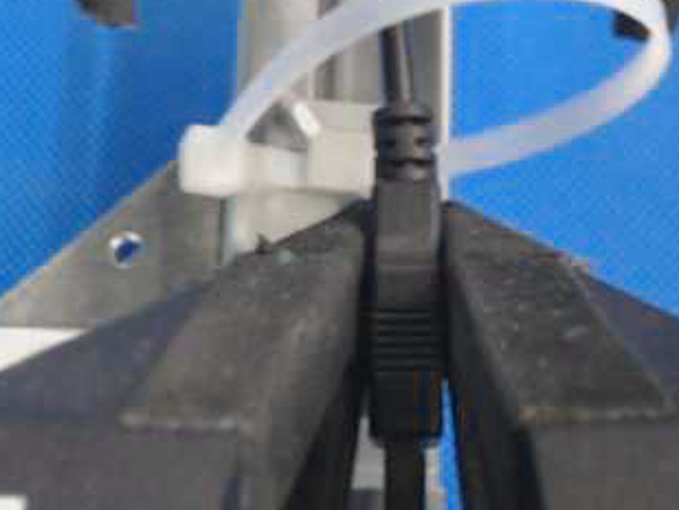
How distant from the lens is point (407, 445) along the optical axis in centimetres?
14.8

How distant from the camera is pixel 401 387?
14.1 centimetres

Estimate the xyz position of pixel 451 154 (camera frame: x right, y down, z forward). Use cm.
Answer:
(1.4, -1.2, 17.2)

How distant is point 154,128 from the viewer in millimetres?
215

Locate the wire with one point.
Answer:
[403,308]

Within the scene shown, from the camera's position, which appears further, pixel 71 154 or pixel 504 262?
pixel 71 154

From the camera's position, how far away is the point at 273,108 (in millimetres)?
179

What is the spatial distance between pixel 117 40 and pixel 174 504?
0.521 feet

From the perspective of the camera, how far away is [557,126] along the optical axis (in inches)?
6.33

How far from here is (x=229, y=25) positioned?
0.22 meters

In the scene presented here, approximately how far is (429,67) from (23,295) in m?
0.06

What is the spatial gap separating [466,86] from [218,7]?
0.04 m

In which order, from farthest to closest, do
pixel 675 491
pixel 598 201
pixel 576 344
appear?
pixel 598 201, pixel 576 344, pixel 675 491

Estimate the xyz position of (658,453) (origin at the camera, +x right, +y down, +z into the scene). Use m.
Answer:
(0.017, 0.010, 0.073)

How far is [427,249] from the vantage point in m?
0.14

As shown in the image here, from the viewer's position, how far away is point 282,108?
0.18 m

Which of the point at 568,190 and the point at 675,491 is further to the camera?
the point at 568,190

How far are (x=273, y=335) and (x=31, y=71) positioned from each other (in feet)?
0.43
